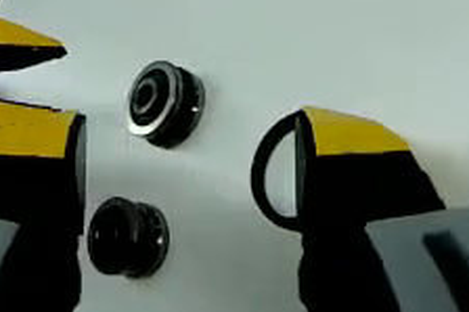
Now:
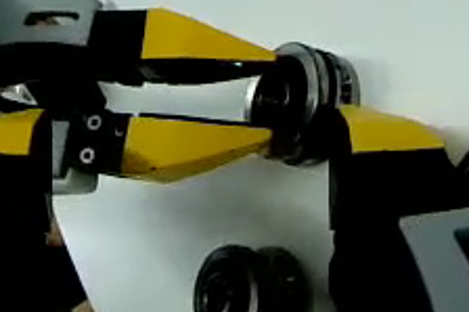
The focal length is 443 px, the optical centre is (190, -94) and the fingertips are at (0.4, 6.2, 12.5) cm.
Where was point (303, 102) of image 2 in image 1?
[164, 104]
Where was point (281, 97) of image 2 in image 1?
[154, 94]
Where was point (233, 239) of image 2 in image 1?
[117, 193]
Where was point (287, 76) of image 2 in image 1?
[159, 80]
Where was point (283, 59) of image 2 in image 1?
[154, 72]
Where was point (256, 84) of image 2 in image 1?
[137, 86]
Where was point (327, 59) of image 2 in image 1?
[184, 75]
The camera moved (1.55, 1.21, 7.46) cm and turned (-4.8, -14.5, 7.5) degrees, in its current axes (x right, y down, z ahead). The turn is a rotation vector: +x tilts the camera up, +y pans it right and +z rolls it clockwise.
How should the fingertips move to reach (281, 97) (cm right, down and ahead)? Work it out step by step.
Same point in image 1: (154, 94)
Lens distortion: too large to triangulate
Depth ≈ 13.2 cm
Right of the camera ≈ 2.9 cm
Down from the camera ≈ 6.2 cm
Offset = (right, down, depth) - fingertips = (2.9, 6.2, 13.2) - (0.4, 6.2, 12.5) = (2.5, 0.0, 0.7) cm
Is that point where the fingertips would close? maybe
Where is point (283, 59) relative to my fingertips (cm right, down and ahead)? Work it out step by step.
Same point in image 1: (154, 72)
Lens distortion: too large to triangulate
Depth ≈ 14.0 cm
Right of the camera ≈ 3.1 cm
Down from the camera ≈ 5.1 cm
Offset = (right, down, depth) - fingertips = (3.1, 5.1, 14.0) - (0.4, 6.2, 12.5) = (2.7, -1.1, 1.5) cm
Is that point where the fingertips would close? maybe
